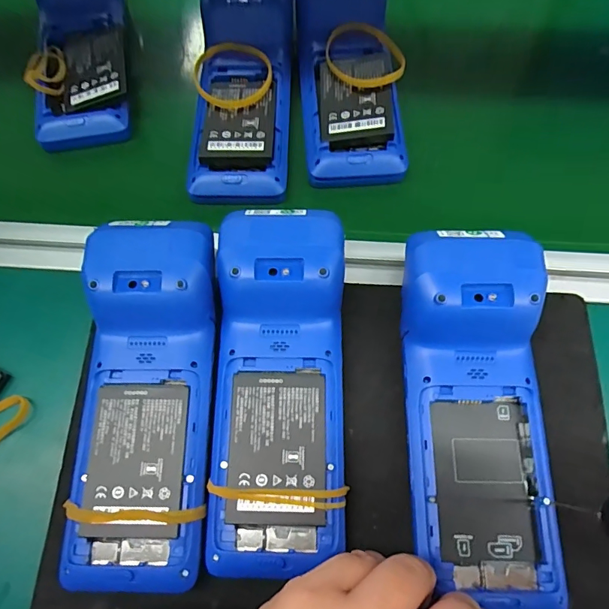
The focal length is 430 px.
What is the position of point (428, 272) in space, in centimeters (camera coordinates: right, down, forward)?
(7.4, -1.7, 27.0)

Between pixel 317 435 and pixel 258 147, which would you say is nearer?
pixel 317 435

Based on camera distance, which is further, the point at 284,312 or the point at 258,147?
the point at 258,147

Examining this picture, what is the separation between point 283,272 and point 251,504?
13.9 centimetres

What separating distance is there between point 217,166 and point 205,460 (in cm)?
23.9

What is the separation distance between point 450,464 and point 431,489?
2.1 cm

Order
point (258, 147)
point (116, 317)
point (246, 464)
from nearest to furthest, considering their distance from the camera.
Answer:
1. point (246, 464)
2. point (116, 317)
3. point (258, 147)

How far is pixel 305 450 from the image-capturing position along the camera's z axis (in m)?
0.251

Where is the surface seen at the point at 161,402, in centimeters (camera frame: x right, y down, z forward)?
(-9.0, 6.2, 26.4)

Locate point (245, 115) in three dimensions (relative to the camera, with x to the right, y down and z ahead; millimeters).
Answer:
(-50, -153, 377)

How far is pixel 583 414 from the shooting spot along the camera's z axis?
282 mm

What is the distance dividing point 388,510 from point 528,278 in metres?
0.162

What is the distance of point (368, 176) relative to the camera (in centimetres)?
36.7

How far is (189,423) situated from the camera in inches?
10.16

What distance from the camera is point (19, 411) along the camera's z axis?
0.931 feet

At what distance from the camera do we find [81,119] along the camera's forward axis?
0.383 m

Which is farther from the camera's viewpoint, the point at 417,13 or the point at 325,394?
the point at 417,13

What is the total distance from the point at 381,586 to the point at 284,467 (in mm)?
85

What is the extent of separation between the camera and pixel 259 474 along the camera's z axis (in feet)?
0.804

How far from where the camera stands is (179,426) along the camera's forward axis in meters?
0.257

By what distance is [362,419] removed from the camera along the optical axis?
285mm

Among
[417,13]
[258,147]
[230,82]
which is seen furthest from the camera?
[417,13]

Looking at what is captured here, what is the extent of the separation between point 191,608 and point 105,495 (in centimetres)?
8.2
